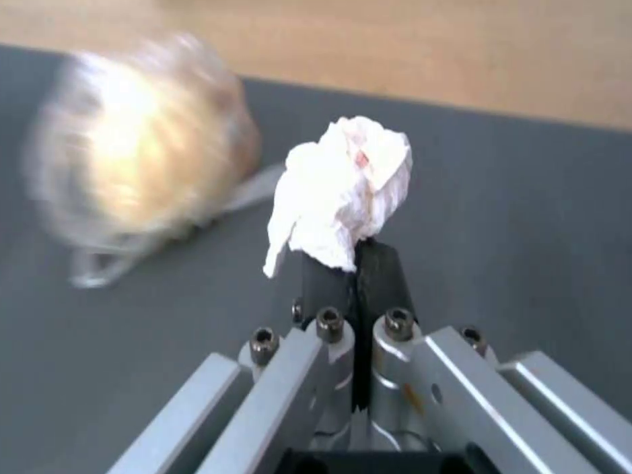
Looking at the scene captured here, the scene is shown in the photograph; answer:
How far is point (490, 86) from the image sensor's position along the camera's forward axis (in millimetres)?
262

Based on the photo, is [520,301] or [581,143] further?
[581,143]

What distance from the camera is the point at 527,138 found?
0.740 feet

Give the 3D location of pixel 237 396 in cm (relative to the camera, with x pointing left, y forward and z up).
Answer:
(1.8, 7.7, -2.8)

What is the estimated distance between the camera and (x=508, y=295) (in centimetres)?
16.9

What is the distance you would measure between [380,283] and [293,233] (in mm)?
34

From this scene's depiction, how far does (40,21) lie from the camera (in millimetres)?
365

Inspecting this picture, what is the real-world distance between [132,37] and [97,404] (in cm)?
29.3

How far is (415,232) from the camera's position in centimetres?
19.2

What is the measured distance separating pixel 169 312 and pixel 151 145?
0.215 feet

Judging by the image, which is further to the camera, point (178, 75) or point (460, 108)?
point (460, 108)

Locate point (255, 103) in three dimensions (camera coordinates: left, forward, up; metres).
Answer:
(0.048, 0.262, 0.080)

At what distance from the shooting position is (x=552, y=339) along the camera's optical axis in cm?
15.6

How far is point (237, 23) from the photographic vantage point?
33.9cm

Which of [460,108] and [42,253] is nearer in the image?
[42,253]

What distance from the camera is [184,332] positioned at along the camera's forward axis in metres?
0.17

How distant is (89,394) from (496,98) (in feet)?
0.98

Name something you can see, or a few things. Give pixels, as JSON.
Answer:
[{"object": "crumpled tissue", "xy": [343, 186]}]
